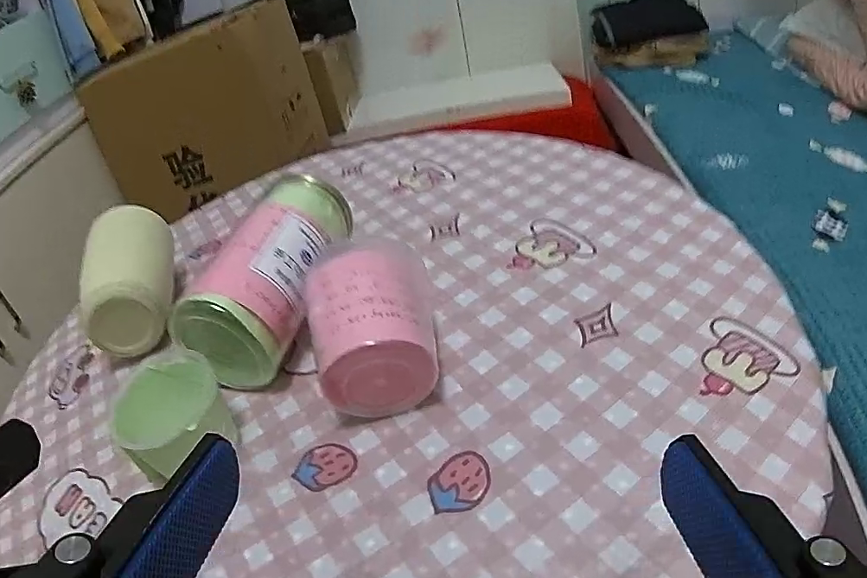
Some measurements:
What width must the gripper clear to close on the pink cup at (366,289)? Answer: Approx. 5.7 cm
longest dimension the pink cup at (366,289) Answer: Approx. 9.0 cm
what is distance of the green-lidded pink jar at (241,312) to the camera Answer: Approx. 25.9 cm
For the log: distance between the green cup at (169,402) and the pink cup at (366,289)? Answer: Approx. 12.3 cm
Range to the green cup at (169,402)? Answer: Approx. 25.0 cm
